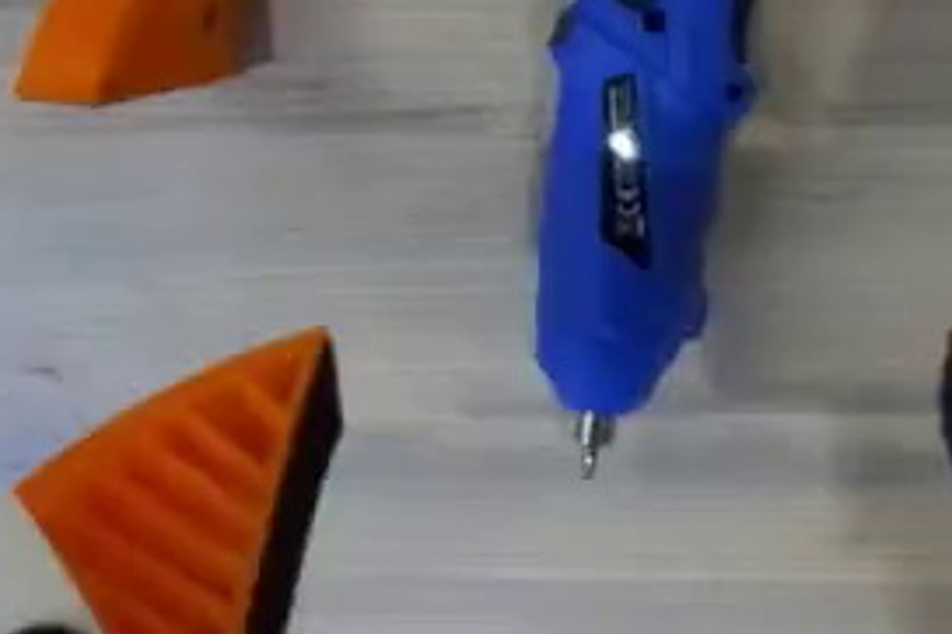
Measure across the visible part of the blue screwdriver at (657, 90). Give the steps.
Physical size ≈ 5.3 cm
Edge pixels: (558, 83), (754, 98)
Size in the image = √((754 - 558)² + (98 - 83)²) = 197 px
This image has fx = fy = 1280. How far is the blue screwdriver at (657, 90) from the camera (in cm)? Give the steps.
Depth = focal length · physical size / size in the image = 1280 · 5.3 / 197 = 34.4 cm
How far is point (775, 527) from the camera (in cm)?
40.8
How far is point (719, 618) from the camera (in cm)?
41.7
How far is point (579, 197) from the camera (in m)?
0.34
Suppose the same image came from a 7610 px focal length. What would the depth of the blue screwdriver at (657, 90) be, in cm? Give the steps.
Depth = focal length · physical size / size in the image = 7610 · 5.3 / 197 = 204.7 cm
